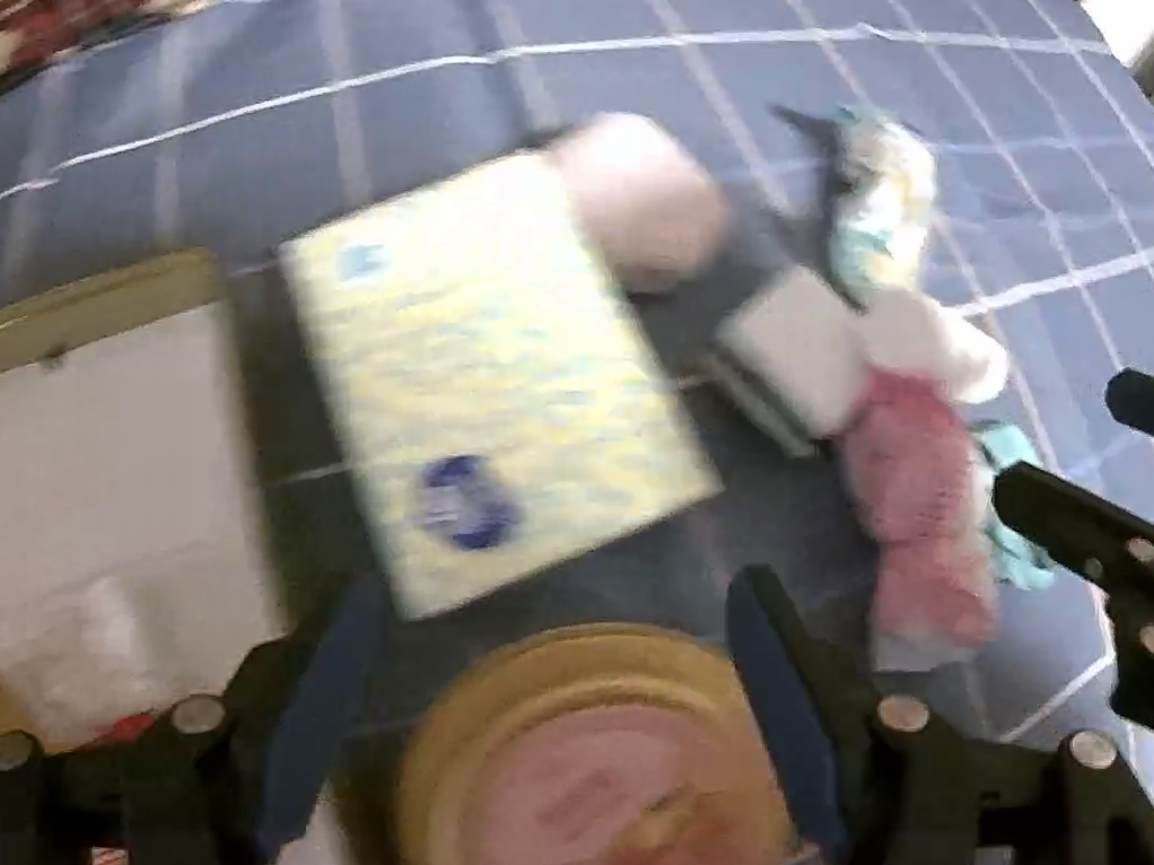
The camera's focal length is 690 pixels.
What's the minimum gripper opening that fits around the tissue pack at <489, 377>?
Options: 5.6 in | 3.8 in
3.8 in
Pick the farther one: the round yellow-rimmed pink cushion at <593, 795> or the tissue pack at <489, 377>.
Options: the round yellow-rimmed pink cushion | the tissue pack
the tissue pack
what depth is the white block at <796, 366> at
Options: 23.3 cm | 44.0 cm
23.3 cm
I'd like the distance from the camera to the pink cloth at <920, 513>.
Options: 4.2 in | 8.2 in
8.2 in
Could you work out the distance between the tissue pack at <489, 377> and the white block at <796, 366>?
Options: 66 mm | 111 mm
111 mm
